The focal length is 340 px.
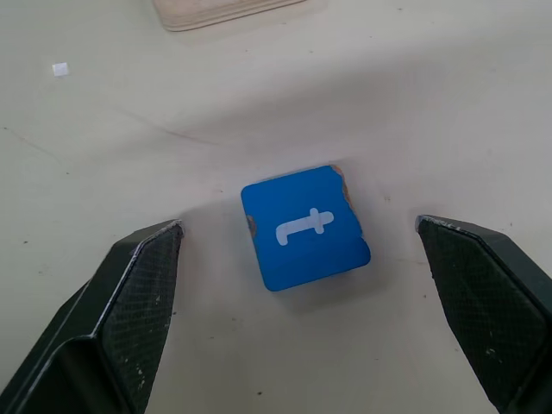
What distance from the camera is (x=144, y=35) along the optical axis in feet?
0.41

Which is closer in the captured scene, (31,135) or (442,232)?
(442,232)

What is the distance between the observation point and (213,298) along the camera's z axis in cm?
9.9

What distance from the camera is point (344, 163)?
0.375 feet

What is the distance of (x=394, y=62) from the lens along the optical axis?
0.13m

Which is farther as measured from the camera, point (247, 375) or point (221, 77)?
point (221, 77)

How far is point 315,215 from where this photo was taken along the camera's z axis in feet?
0.33

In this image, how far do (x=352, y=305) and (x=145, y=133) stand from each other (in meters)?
0.09

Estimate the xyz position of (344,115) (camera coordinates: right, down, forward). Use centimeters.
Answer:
(2.6, -3.2, 12.0)

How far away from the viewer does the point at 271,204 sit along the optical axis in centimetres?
10.0

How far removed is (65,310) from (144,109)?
0.08 meters

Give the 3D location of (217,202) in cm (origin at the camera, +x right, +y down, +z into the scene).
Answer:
(-1.7, -0.1, 10.9)

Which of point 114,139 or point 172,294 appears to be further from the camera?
point 114,139

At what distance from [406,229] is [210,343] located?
6.9 centimetres

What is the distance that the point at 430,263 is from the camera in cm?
9.2

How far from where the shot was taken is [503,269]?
66 mm

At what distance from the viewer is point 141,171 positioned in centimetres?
11.1

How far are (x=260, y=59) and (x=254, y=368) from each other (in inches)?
4.10

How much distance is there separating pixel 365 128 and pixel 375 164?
1.4cm

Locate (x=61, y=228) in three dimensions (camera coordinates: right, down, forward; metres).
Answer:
(-0.065, 0.007, 0.105)
